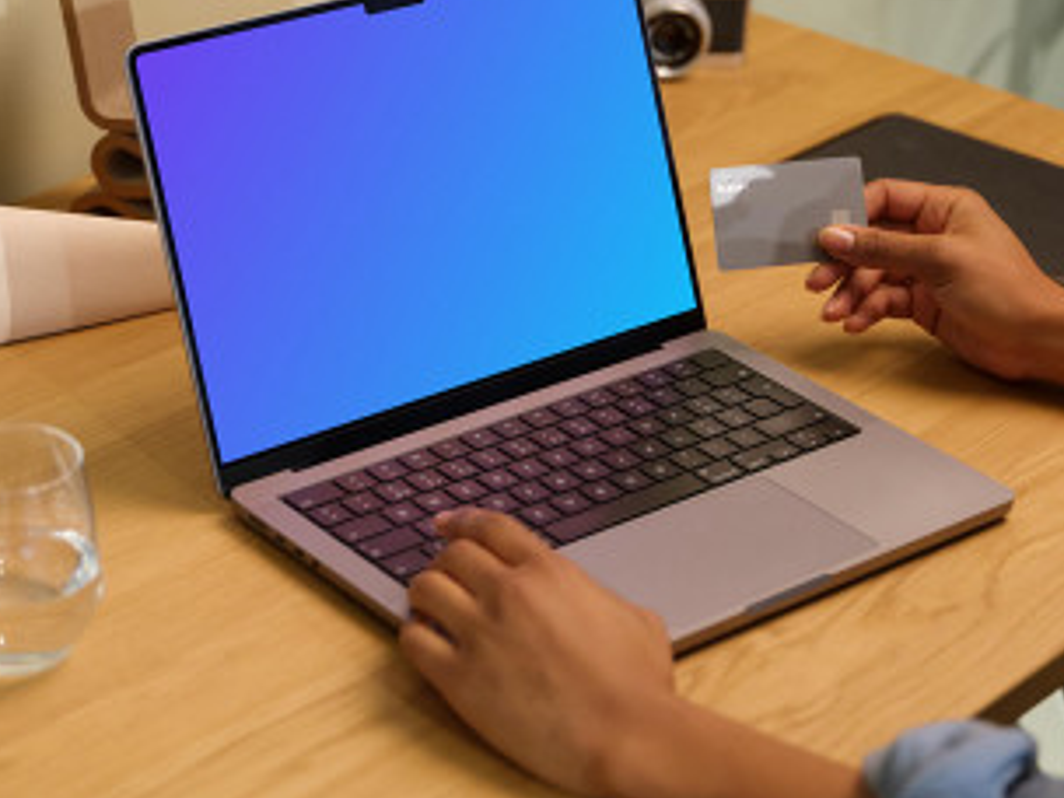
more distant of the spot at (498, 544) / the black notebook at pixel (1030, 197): the black notebook at pixel (1030, 197)
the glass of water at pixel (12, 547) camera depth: 1.18 metres
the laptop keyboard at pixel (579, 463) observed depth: 1.29 metres
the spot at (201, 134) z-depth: 1.27 metres
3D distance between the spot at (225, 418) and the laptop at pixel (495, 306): 0.14 metres
